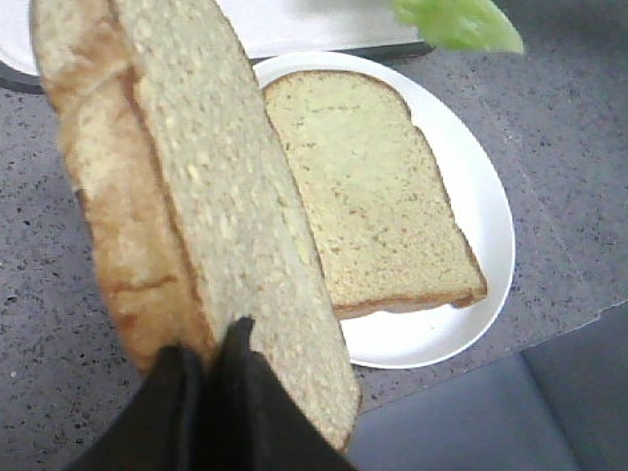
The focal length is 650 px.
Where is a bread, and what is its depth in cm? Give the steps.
Position in the image: (395, 252)
Endpoints: (335, 71), (415, 309)
Span in pixels = √((415 − 335)² + (309 − 71)²) = 251 px
True span ≈ 13.4 cm
Depth = focal length × true span ÷ span in pixels = 650 × 13.4 ÷ 251 = 34.7 cm
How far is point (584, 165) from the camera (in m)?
0.434
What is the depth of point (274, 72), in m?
0.354
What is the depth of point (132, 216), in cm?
11.8
